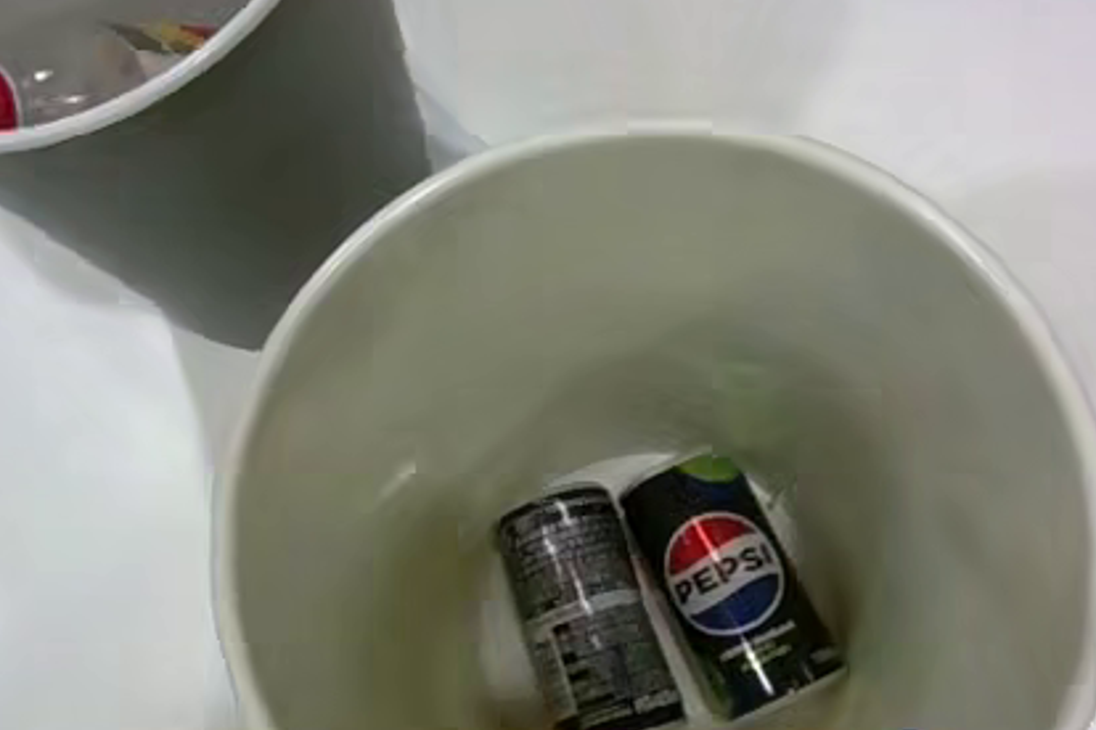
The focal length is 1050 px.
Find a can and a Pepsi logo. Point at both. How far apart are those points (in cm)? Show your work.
Can: at (594, 651), depth ≈ 38.8 cm
Pepsi logo: at (718, 575), depth ≈ 39.9 cm
Offset across the image ≈ 5.6 cm
Depth offset = 39.9 − 38.8 = 1.1 cm
Straight-line distance = √(offset across the image² + depth offset²) = √(5.6² + 1.1²) = 5.7 cm
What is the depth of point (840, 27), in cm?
53.8
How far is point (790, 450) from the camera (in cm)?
41.3
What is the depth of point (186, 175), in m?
0.348
